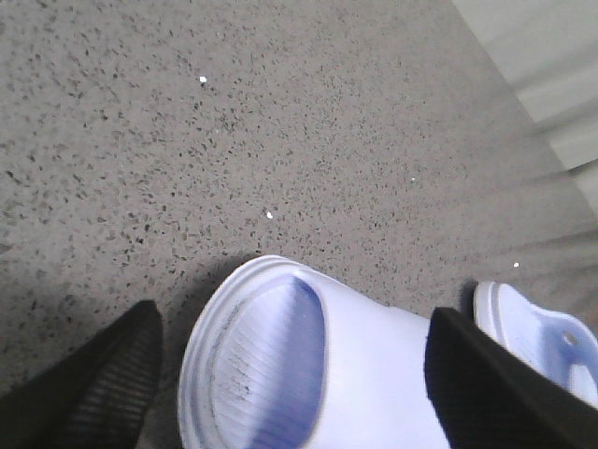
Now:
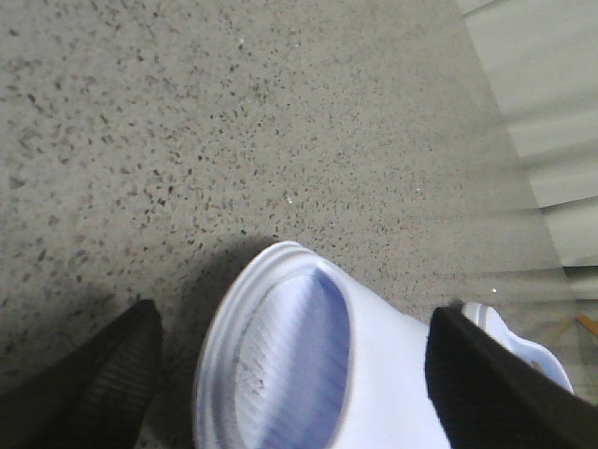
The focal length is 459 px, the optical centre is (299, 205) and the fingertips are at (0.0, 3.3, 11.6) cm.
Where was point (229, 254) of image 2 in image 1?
[212, 276]
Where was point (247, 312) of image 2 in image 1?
[217, 329]
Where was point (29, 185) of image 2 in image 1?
[16, 248]
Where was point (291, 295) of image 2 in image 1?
[271, 305]
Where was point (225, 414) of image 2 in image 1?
[203, 422]
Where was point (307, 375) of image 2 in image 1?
[300, 376]
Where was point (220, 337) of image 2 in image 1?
[194, 354]
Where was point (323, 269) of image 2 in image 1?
[300, 277]
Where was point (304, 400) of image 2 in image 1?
[297, 400]
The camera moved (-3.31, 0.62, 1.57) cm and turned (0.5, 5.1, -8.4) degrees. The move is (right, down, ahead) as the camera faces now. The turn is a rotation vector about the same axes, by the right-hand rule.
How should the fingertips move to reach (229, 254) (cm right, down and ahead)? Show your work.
In image 1: (212, 276)
Lens distortion: small
Without the rotation = (212, 276) rotated by (-0.5, -5.1, 8.4) degrees = (159, 265)
Parallax in x = 159 - 229 = -70 px
Pixels from centre = 159 - 299 = -140 px
Depth = (focal length * move right - pixels from centre * move ahead) / parallax = (459 * (-3.31) - (-140) * 1.57) / (-70) = (-1519.29 - (-219.8)) / (-70) = -1299.49 / (-70) = 18.6 cm
Right of the camera = (x - centre x) * depth / focal length = (229 - 299) * 18.6 / 459 = -2.8 cm
Down from the camera = (y - centre y) * depth / focal length = (254 - 205) * 18.6 / 459 = 2.0 cm
From the fingertips = (right, down, depth) - fingertips = (-2.8, 2.0, 18.6) - (0.0, 3.3, 11.6) = (-2.8, -1.3, 7.0) cm
Between the fingers? no
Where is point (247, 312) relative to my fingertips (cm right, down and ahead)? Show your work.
In image 1: (217, 329)
Lens distortion: small
Without the rotation = (217, 329) rotated by (-0.5, -5.1, 8.4) degrees = (156, 319)
Parallax in x = 156 - 247 = -91 px
Pixels from centre = 156 - 299 = -143 px
Depth = (focal length * move right - pixels from centre * move ahead) / parallax = (459 * (-3.31) - (-143) * 1.57) / (-91) = (-1519.29 - (-224.51)) / (-91) = -1294.78 / (-91) = 14.2 cm
Right of the camera = (x - centre x) * depth / focal length = (247 - 299) * 14.2 / 459 = -1.6 cm
Down from the camera = (y - centre y) * depth / focal length = (312 - 205) * 14.2 / 459 = 3.3 cm
From the fingertips = (right, down, depth) - fingertips = (-1.6, 3.3, 14.2) - (0.0, 3.3, 11.6) = (-1.6, 0.0, 2.6) cm
Between the fingers? no
